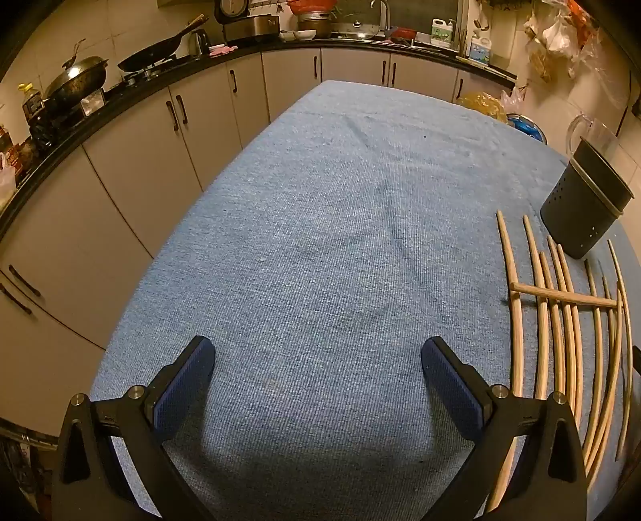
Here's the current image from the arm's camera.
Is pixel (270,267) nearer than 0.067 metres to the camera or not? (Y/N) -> N
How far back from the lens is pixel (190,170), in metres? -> Around 0.860 metres
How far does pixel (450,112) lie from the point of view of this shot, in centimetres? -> Around 32.8 centimetres
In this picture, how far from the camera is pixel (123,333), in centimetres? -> Around 11.1 centimetres
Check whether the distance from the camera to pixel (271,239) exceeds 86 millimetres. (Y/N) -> Y
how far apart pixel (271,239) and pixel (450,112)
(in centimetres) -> Around 41.0 centimetres
